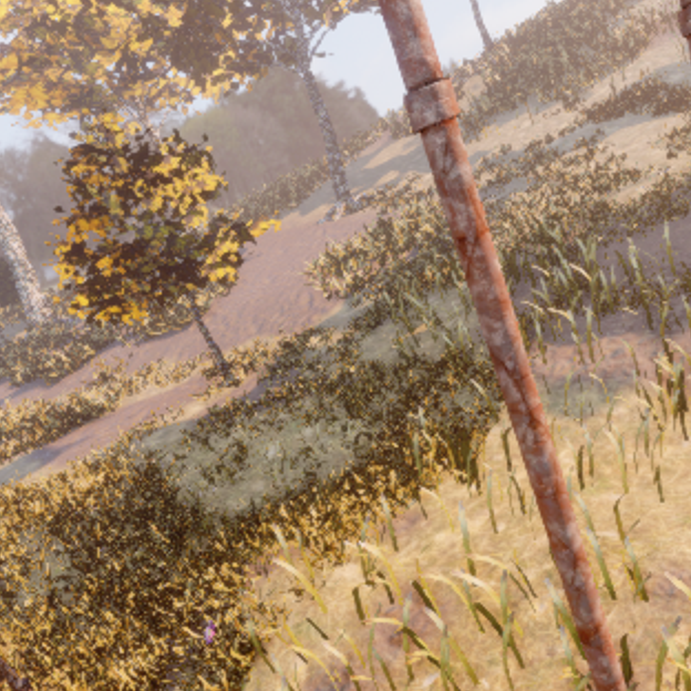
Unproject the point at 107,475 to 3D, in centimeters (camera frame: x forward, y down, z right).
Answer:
(1643, 305, -542)

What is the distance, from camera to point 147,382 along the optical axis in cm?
2582

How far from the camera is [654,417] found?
36.5 feet

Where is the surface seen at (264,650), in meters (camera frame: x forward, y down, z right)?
(8.74, 3.89, -1.01)

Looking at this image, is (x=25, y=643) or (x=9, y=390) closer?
(x=25, y=643)

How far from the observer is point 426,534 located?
387 inches

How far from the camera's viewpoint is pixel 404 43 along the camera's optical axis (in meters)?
2.81

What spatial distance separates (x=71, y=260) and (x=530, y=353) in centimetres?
1289

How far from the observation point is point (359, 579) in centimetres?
927

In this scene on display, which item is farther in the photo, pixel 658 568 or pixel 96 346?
pixel 96 346

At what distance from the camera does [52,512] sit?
15697 mm

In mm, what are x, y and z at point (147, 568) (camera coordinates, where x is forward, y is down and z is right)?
(13011, 4165, -3636)

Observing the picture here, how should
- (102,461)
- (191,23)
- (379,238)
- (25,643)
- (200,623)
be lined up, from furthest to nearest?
1. (191,23)
2. (379,238)
3. (102,461)
4. (25,643)
5. (200,623)

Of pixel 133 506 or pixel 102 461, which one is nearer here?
pixel 133 506

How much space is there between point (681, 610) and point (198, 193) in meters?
16.4

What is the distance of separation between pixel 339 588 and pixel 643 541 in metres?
3.91

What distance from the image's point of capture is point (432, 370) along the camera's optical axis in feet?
48.3

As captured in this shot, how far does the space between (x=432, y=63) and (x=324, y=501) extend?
9.42 meters

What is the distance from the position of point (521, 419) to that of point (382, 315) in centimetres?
1641

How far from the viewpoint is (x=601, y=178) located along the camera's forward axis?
2175cm

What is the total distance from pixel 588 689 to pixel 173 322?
82.4 feet

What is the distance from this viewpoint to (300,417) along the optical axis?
15649 mm

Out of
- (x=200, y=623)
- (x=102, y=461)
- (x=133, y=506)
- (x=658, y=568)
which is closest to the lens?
(x=658, y=568)
